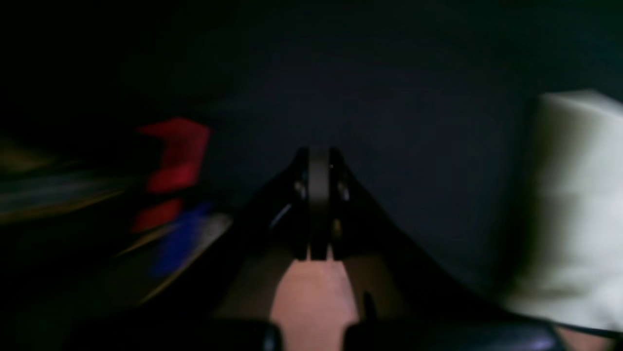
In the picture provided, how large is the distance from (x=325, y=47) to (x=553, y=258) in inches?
9.79

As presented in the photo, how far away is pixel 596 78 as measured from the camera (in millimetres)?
198

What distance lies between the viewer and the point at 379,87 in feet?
0.674

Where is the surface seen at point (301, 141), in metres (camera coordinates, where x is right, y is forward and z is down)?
(-0.012, 0.211, -0.029)

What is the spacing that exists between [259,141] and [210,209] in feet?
0.234

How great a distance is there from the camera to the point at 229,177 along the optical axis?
0.219 meters

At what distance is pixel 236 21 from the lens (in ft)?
0.669

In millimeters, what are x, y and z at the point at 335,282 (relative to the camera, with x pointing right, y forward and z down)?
(16, 220, 87)

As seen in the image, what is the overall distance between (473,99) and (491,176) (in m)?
0.062

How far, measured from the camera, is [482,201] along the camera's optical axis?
0.689 feet

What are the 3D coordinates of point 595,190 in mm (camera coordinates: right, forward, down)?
(220, 204, 9)

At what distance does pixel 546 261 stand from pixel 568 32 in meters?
0.178

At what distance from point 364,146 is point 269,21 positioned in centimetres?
12.1

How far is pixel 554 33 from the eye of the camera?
197mm

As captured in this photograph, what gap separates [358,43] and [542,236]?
212 mm

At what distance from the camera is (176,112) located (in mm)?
215

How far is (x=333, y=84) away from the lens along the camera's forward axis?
207mm

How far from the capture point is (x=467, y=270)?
21.6cm
